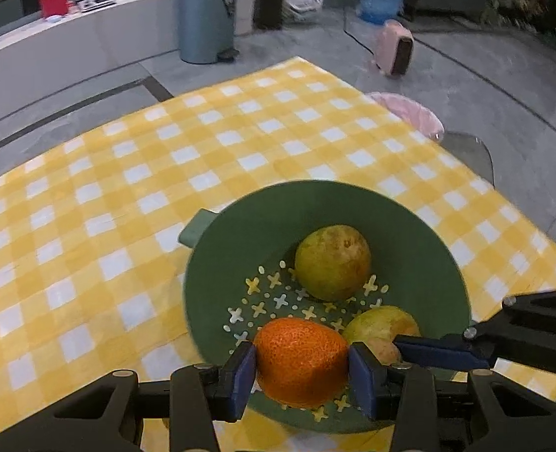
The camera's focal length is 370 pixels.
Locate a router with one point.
This photo doesn't show any router.
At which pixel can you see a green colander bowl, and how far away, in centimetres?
404,225, 28.8 centimetres
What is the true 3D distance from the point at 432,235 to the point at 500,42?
325.1 centimetres.
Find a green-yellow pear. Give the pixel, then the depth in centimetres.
333,262, 27.2 centimetres
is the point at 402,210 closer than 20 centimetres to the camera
Nope.
